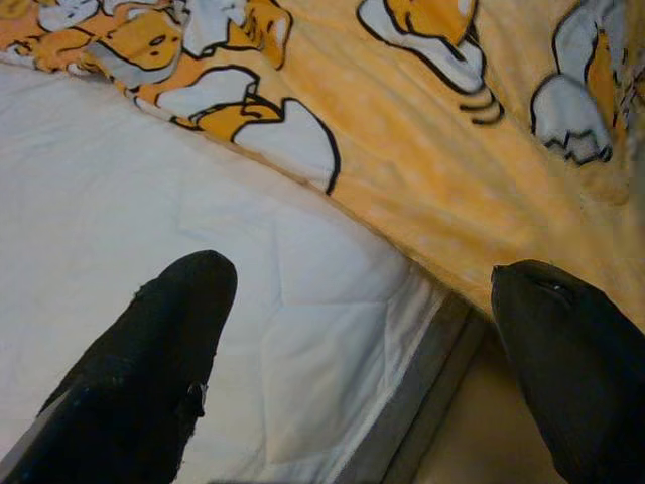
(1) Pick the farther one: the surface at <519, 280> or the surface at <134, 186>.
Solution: The surface at <134, 186>.
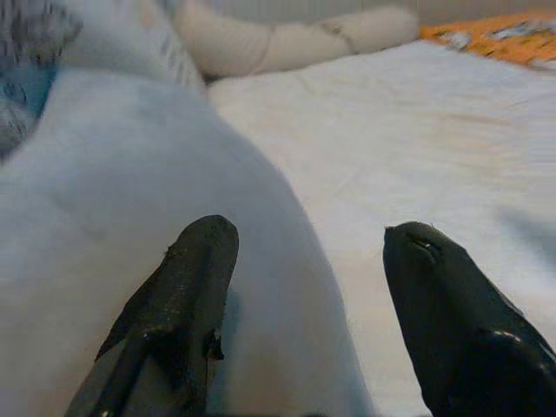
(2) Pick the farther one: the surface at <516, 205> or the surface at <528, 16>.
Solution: The surface at <528, 16>.
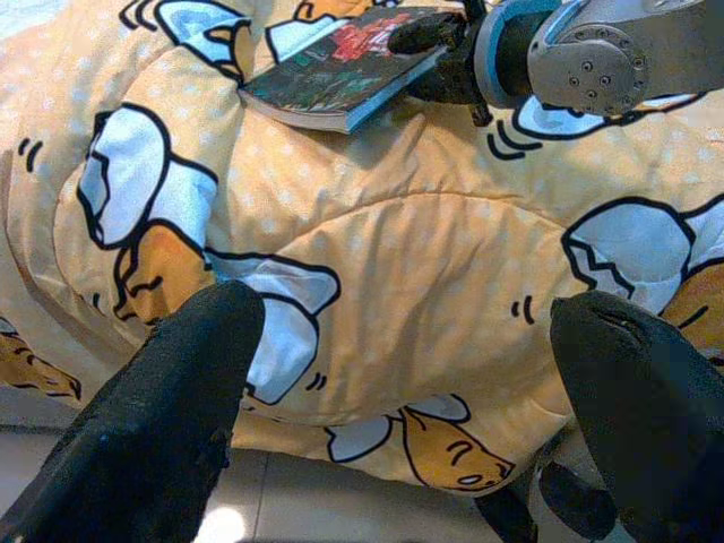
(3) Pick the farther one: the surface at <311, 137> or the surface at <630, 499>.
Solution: The surface at <311, 137>.
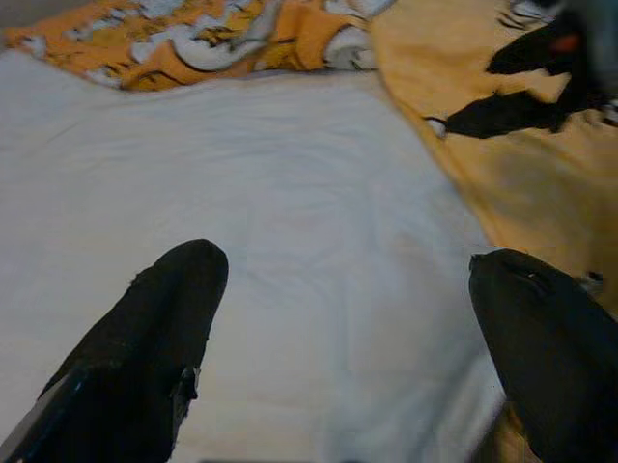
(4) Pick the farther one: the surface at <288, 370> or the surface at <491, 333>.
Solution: The surface at <288, 370>.
